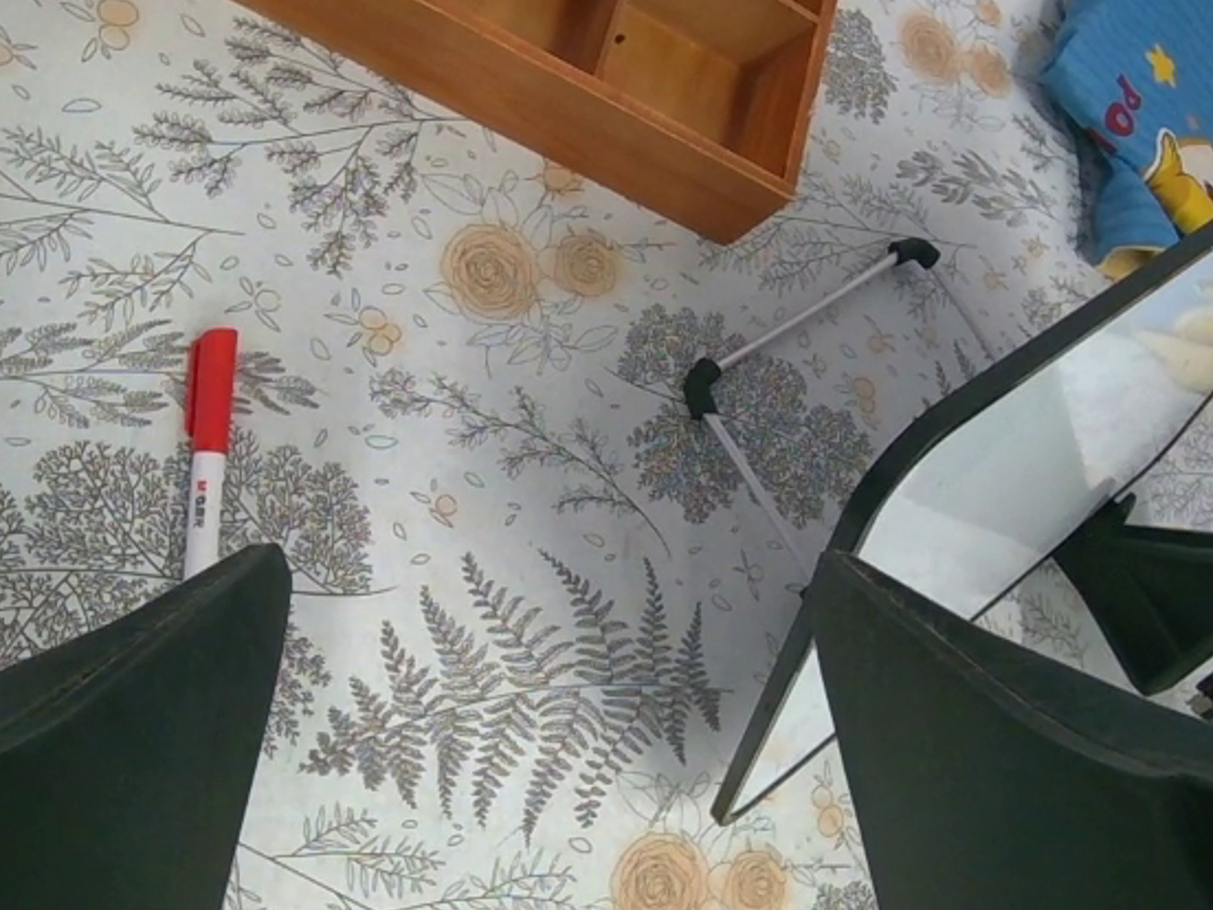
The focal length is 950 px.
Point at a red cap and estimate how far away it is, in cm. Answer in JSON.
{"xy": [216, 350], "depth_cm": 30.5}
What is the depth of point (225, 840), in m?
0.122
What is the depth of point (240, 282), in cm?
32.4
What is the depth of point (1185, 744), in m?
0.074
